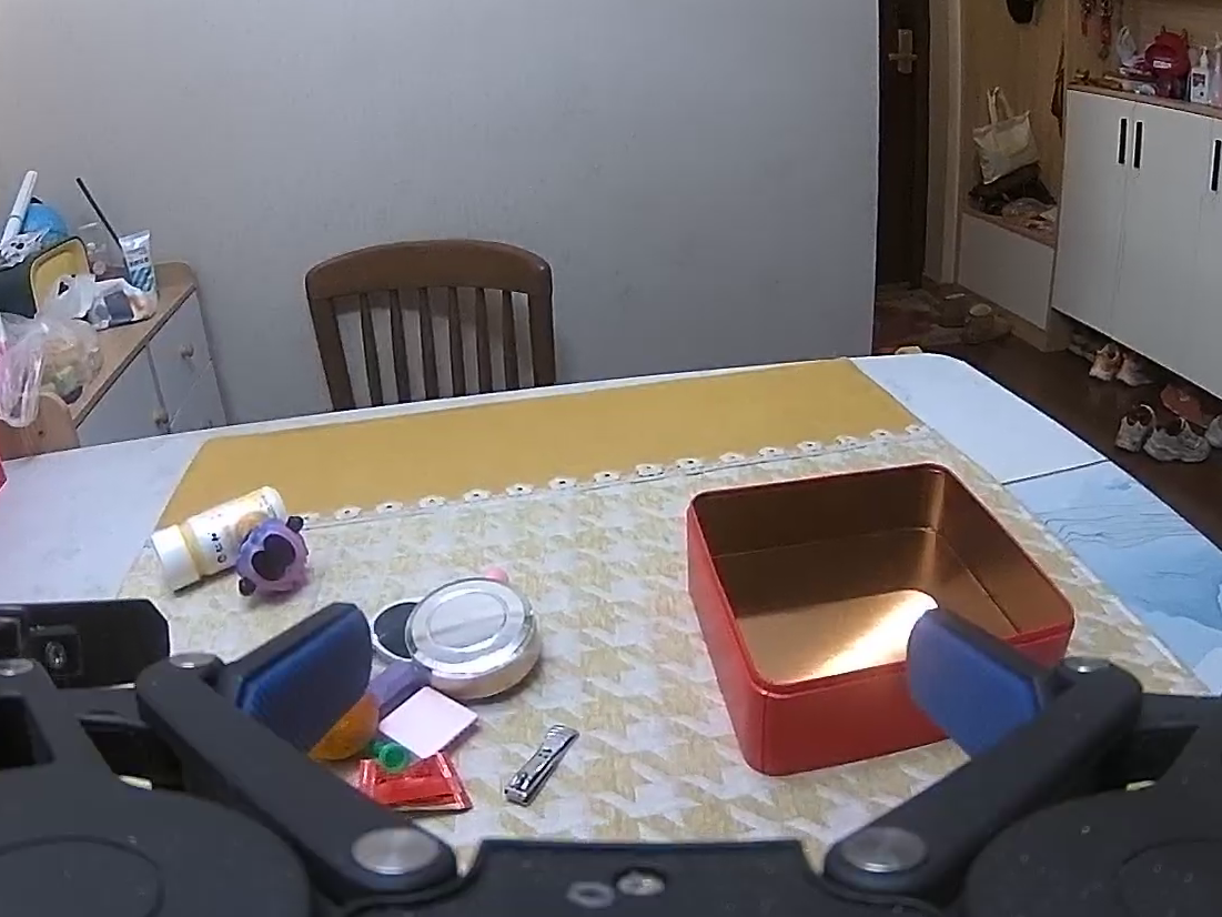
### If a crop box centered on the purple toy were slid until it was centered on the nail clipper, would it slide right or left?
right

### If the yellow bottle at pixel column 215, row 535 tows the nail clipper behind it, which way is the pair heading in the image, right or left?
left

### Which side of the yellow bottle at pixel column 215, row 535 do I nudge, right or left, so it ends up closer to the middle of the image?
left

